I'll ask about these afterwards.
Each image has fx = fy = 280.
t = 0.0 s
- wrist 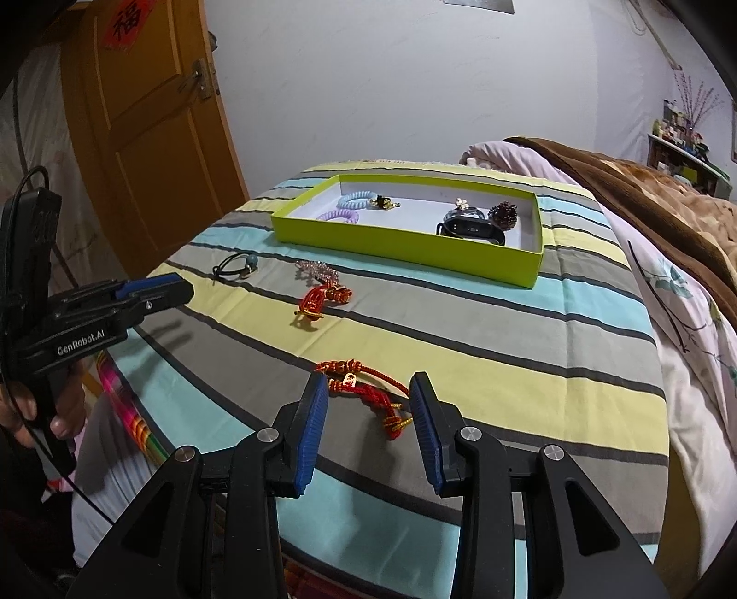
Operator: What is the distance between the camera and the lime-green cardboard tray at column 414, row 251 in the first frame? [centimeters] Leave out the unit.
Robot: 24.0
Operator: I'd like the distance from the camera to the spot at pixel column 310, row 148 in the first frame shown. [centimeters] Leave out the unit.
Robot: 122.8
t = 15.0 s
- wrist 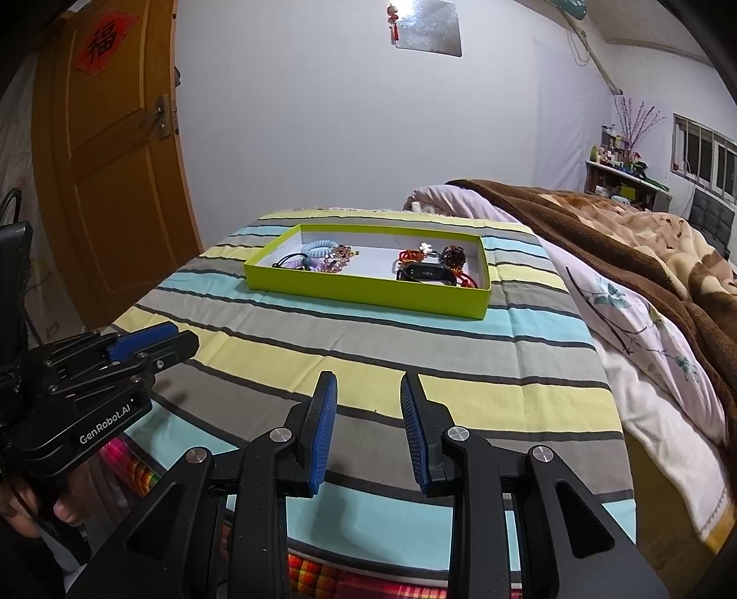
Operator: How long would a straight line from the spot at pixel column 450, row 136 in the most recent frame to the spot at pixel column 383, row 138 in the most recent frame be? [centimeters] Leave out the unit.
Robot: 39.7
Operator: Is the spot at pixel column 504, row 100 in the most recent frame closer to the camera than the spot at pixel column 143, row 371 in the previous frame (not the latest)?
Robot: no
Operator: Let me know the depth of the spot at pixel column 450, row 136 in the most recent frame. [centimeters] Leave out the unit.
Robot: 131.3
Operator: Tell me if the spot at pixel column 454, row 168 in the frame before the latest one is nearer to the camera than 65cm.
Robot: yes
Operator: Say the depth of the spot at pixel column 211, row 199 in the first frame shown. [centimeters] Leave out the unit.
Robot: 103.2
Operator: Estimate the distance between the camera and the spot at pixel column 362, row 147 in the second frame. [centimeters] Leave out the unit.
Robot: 126.7
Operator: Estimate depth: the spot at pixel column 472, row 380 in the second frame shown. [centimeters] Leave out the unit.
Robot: 20.8
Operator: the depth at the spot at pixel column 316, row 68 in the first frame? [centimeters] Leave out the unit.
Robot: 94.0
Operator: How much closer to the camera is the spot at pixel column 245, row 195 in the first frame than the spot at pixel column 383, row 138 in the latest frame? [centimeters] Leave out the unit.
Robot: 22.8
